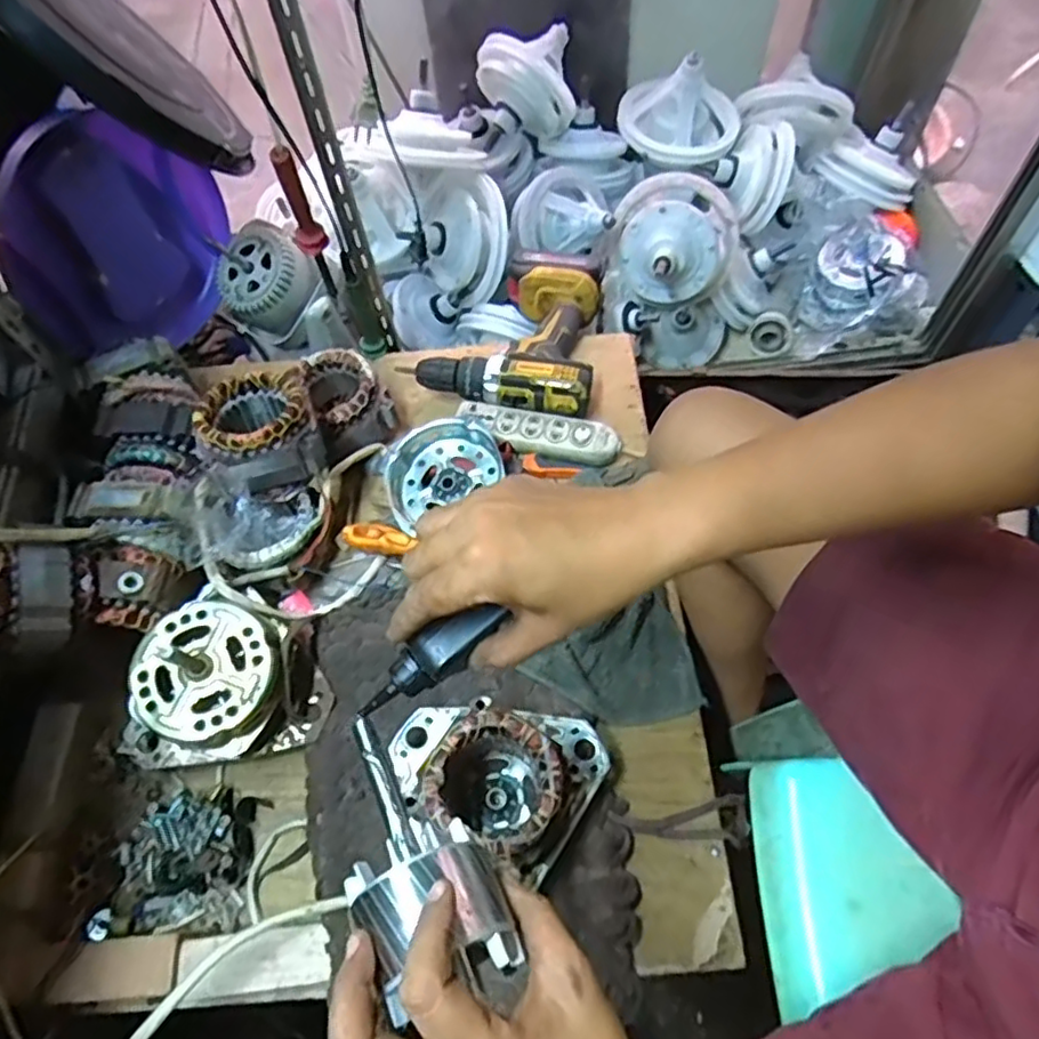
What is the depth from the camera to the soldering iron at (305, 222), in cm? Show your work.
Opposite edges: (272, 148), (336, 298)
True size parallel to the image plane ≈ 15.9 cm
Size in the image = √((336 - 272)² + (298 - 148)²) = 163 px
Focal length ≈ 710 px
Depth = focal length × true size / size in the image = 710 × 15.9 / 163 = 69.3 cm
